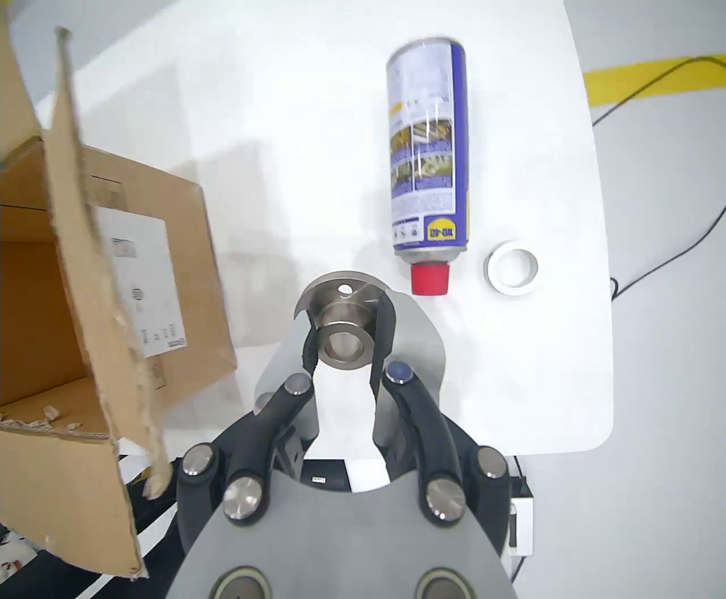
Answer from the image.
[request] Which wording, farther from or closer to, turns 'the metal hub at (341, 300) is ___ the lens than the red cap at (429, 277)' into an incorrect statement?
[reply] farther from
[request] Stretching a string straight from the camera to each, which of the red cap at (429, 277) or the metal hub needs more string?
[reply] the red cap
